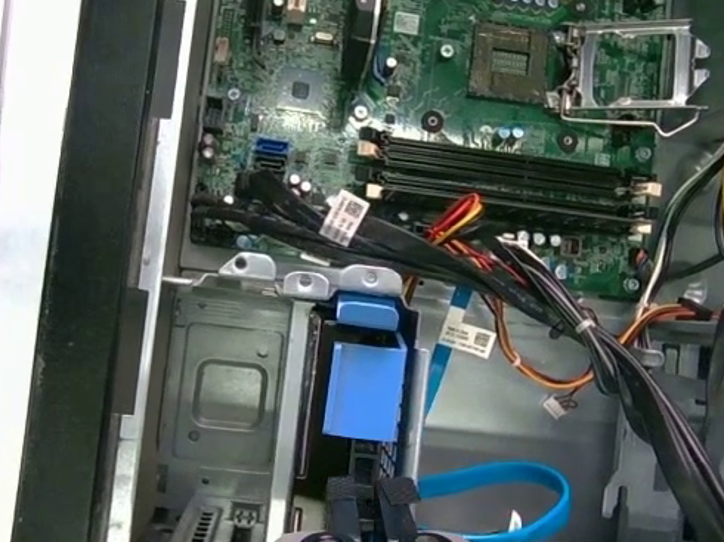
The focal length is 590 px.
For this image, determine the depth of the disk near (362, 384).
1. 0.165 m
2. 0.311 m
1. 0.165 m

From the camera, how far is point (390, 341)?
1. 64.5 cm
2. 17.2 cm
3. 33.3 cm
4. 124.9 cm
2. 17.2 cm

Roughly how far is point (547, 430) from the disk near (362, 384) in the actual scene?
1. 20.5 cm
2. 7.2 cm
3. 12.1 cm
1. 20.5 cm

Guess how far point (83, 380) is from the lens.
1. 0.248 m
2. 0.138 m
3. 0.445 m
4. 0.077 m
2. 0.138 m

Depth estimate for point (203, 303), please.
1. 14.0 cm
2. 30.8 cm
2. 30.8 cm

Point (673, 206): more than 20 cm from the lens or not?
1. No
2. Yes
2. Yes

